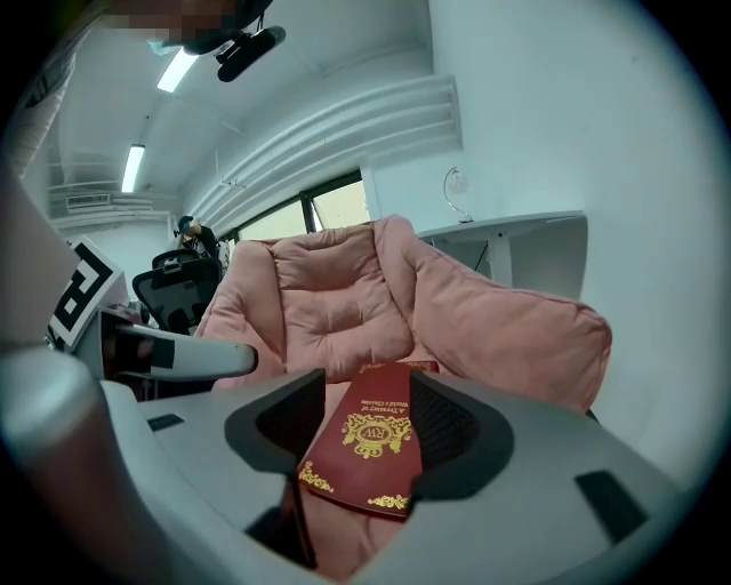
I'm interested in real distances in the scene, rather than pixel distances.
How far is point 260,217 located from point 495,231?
10.024 ft

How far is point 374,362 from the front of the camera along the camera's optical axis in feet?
1.41

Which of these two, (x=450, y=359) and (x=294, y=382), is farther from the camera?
(x=450, y=359)

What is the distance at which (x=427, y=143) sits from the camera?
1.35m

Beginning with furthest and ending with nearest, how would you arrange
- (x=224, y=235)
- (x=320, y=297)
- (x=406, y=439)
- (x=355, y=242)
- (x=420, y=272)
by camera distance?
1. (x=224, y=235)
2. (x=355, y=242)
3. (x=320, y=297)
4. (x=420, y=272)
5. (x=406, y=439)

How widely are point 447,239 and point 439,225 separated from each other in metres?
1.15

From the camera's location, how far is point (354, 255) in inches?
22.37

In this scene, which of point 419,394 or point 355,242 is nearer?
point 419,394

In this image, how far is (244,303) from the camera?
14.72 inches

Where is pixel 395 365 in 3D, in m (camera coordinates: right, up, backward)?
(0.062, -0.166, -0.348)

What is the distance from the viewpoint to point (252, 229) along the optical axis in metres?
2.56

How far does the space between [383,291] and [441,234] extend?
244 millimetres

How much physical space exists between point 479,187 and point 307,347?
1.63 metres

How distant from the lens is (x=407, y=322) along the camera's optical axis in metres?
0.47

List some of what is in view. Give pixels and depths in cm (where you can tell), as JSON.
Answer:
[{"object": "office chair", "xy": [171, 281]}, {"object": "book", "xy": [371, 442], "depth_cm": 18.5}]

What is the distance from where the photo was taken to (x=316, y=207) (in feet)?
7.07

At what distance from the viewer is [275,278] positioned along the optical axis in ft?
1.66

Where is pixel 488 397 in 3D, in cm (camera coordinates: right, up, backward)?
(5.1, -4.6, -5.7)
